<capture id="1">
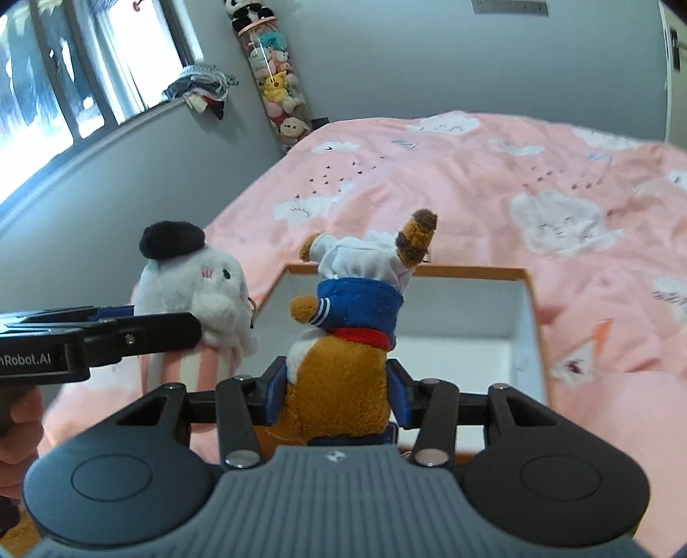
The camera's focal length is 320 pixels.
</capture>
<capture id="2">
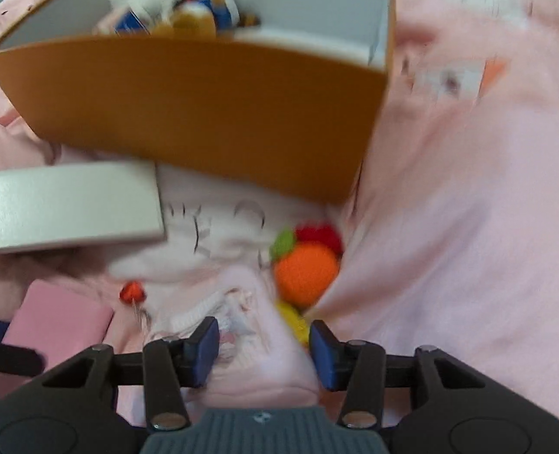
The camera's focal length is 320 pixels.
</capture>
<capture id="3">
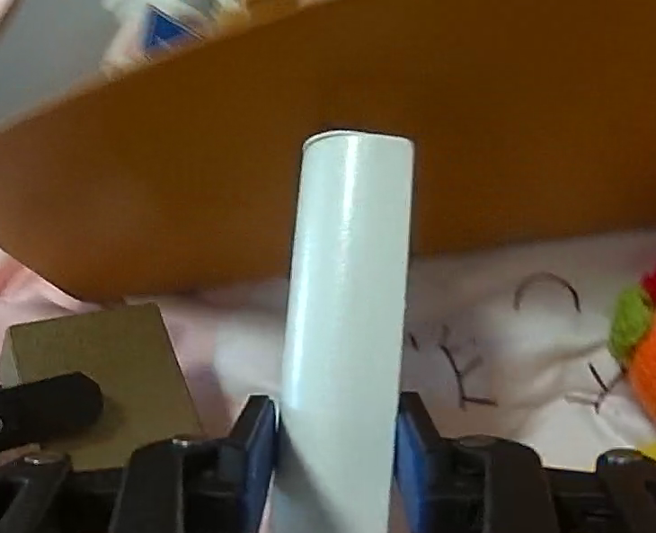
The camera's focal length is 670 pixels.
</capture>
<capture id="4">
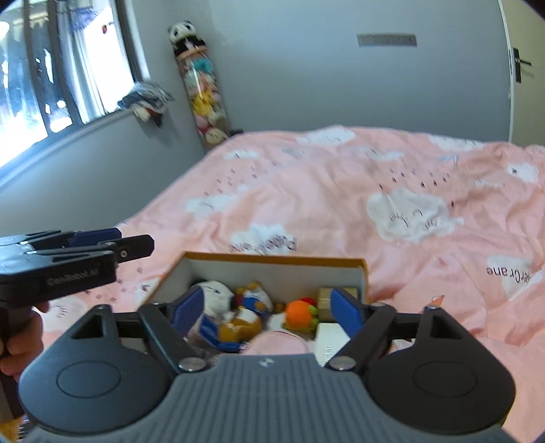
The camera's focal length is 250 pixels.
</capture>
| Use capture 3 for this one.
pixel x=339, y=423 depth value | 0.13 meters |
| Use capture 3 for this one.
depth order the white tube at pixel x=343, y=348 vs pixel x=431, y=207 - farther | Pixel x=431, y=207 |
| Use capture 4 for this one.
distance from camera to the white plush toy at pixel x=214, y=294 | 0.40 meters |
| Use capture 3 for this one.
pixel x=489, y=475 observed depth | 0.09 meters |
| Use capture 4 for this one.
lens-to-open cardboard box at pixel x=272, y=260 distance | 0.38 meters |
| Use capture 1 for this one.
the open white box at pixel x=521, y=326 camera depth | 0.31 meters |
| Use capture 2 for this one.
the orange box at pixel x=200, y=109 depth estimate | 0.17 meters |
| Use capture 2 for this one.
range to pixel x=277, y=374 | 0.11 meters |
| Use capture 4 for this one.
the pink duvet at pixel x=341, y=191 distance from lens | 0.54 meters |
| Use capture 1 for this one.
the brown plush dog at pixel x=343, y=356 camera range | 0.13 meters |
